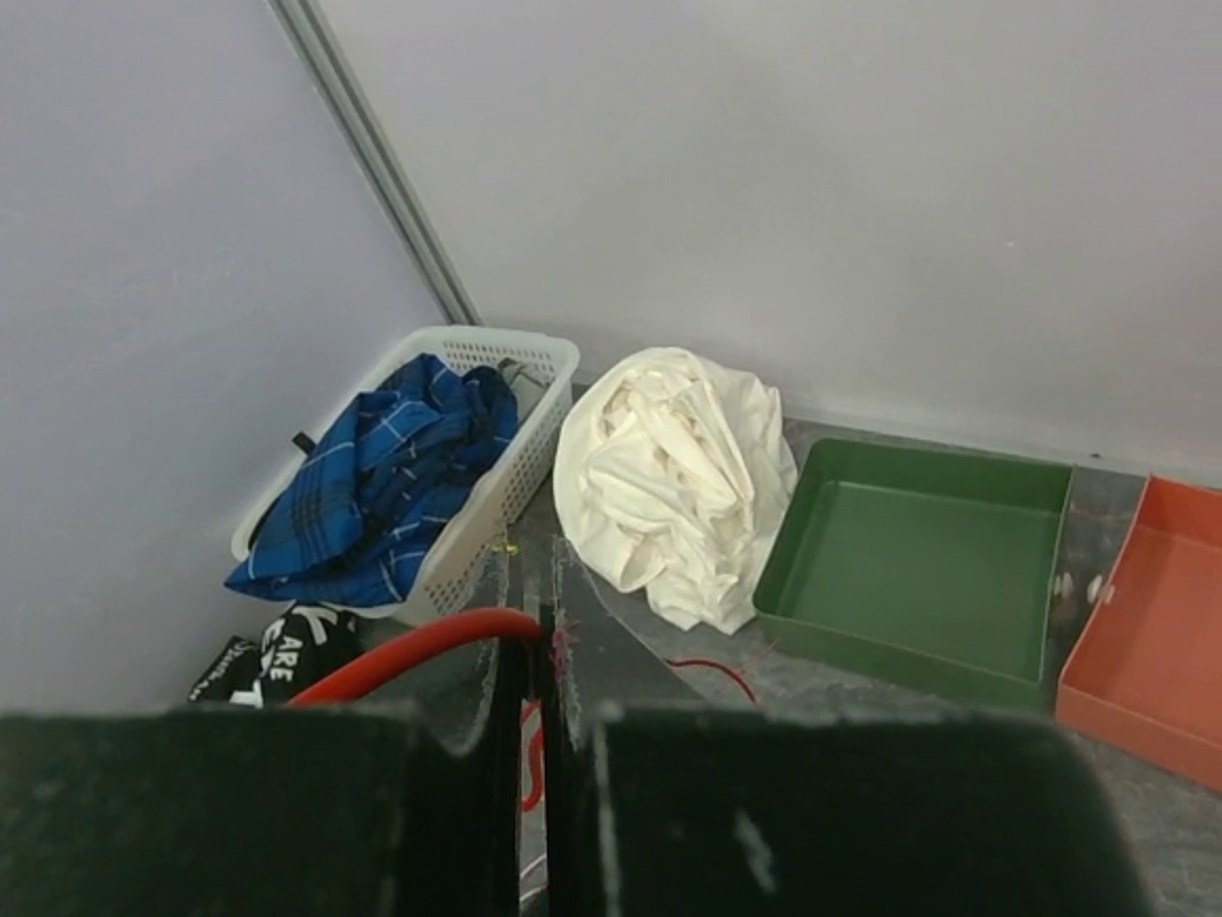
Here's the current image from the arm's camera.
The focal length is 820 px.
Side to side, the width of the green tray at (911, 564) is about 206 mm.
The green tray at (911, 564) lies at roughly 664 mm from the camera.
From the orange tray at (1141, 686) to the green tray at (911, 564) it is 169 mm.
